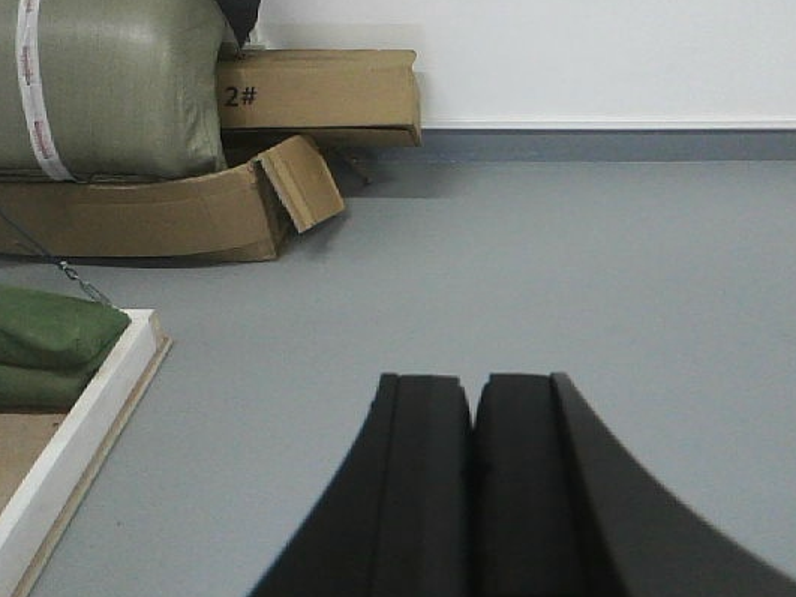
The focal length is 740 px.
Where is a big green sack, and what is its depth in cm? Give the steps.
Location: (51, 338)
Edges: (61, 296), (61, 410)
Span in the image = 410 − 296 = 114 px
Physical span ≈ 20.7 cm
Depth = focal length × physical span ÷ span in the image = 740 × 20.7 ÷ 114 = 134.4 cm
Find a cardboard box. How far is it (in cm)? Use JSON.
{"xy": [351, 98], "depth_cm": 186.4}
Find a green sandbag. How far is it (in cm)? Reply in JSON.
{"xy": [132, 33], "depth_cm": 159.2}
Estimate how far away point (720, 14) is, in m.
1.99
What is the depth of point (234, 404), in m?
1.39
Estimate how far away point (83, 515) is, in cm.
118.9
